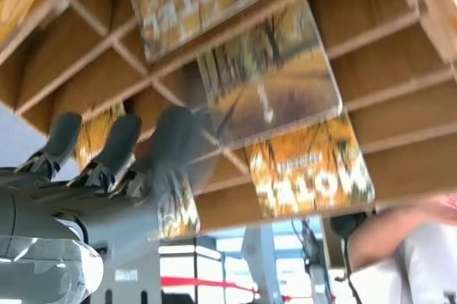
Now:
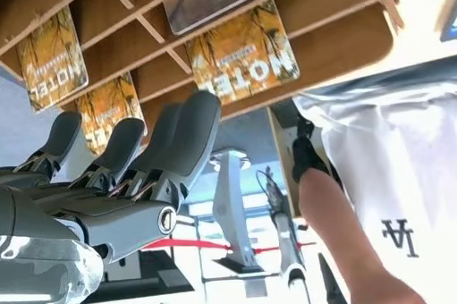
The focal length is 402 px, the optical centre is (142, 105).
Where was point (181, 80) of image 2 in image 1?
[237, 178]
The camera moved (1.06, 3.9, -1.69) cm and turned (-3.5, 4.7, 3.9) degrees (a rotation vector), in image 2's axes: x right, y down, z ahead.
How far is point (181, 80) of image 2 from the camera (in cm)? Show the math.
In image 1: (237, 178)
Lens distortion: small
Without the rotation = (237, 178) rotated by (3.5, -4.7, -3.9) degrees = (206, 147)
Shift in y = 147 - 80 = 67 px
Pixels from centre = 147 - 105 = 42 px
Depth = (focal length * move down - pixels from centre * move ahead) / shift = (402 * 3.9 - 42 * (-1.69)) / 67 = (1567.8 - (-70.98)) / 67 = 1638.78 / 67 = 24.5 cm
